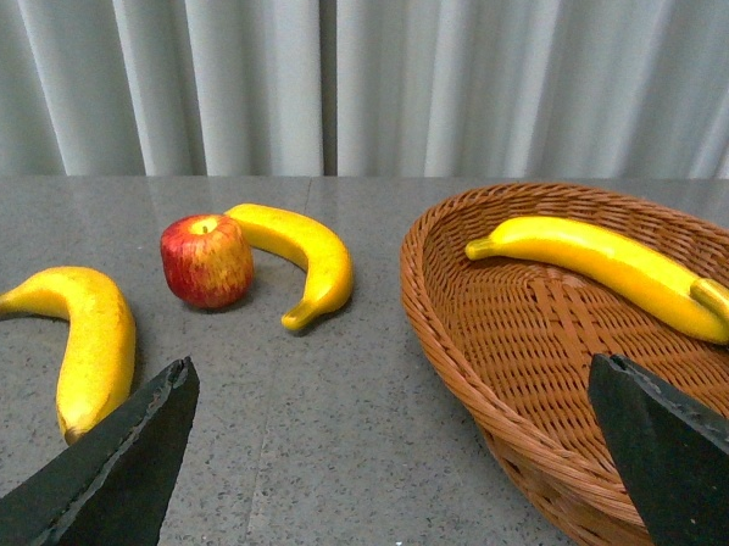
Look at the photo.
Operator: Should the robot move its gripper left or right to get away from the brown wicker basket at (511, 332)?
Robot: left
Operator: To end up at the long banana at (686, 301), should the brown wicker basket at (511, 332) be nudged left or right?
Robot: right
